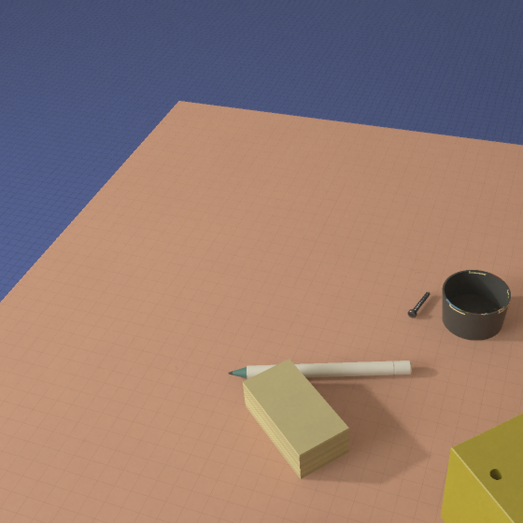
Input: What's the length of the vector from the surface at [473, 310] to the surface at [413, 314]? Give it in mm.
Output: 37mm
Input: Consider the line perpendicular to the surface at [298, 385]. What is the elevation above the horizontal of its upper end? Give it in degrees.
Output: 90 degrees
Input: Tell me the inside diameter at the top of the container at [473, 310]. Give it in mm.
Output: 38mm
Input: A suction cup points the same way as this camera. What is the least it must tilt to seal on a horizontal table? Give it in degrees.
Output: 50 degrees
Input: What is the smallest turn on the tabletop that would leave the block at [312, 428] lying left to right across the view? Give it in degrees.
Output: 59 degrees
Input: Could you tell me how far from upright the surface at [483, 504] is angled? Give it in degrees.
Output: 0 degrees
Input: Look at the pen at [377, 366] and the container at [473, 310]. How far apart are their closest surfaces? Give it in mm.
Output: 39mm
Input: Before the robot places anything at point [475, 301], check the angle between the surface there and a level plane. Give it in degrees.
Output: 0 degrees
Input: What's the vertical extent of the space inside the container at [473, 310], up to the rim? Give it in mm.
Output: 19mm
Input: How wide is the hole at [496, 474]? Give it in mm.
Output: 6mm
